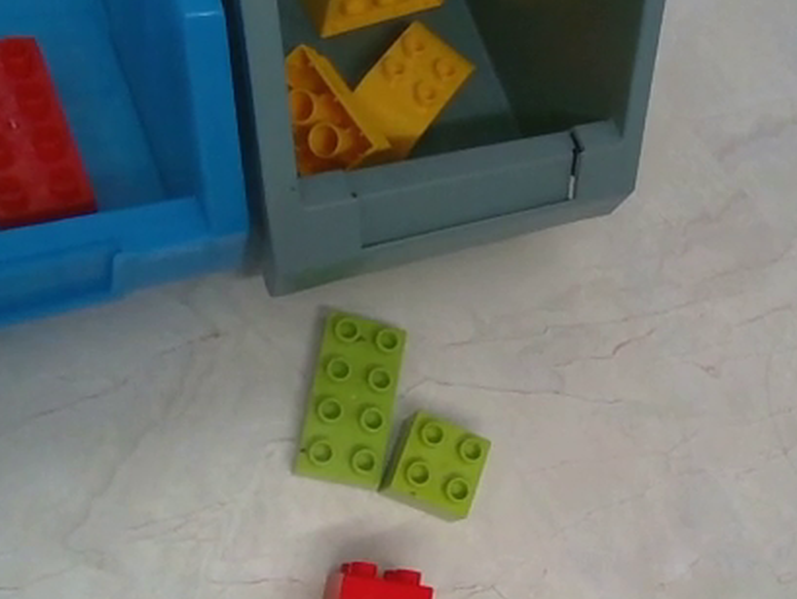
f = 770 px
(1) Is the width of the green brick located at (349, 418) smaller than 0.015 metres?
Options: Yes | No
Solution: No
(2) In this photo, which way must the green brick located at (349, 418) travel vertically to reach the yellow brick located at (417, 77): up or down?
Options: down | up
Solution: up
